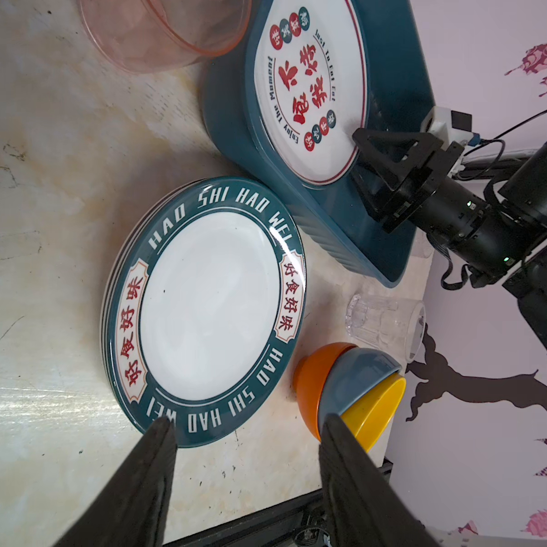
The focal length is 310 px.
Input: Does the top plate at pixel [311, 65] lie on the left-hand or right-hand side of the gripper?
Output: right
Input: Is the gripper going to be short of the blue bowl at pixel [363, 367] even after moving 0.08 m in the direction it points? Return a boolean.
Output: true
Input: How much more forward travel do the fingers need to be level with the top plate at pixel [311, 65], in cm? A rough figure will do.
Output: about 29 cm
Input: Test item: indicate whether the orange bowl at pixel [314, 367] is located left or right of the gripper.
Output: right
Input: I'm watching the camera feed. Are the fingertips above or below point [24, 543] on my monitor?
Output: above
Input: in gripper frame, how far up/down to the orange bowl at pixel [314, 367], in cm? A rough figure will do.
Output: 17 cm down
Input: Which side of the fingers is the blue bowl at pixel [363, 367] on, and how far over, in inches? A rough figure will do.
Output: 5 in right
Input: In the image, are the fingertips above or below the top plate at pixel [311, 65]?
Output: below
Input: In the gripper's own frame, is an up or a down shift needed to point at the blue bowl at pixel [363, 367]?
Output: down
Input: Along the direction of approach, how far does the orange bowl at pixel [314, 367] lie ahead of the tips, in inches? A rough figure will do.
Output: about 8 in
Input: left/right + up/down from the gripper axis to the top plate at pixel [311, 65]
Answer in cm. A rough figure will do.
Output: 7 cm right and 11 cm up
